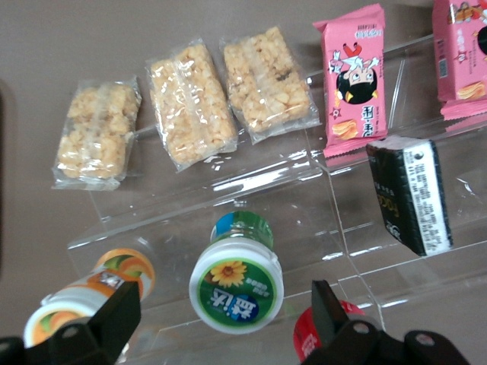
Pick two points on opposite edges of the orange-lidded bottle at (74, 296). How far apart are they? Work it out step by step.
Real size ~ 8.9 cm
Endpoints: (30, 315), (151, 264)
Apparent size = sqrt((151 - 30)**2 + (315 - 264)**2) = 131 px
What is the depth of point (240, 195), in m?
0.33
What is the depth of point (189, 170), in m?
0.32
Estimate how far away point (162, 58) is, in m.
0.30
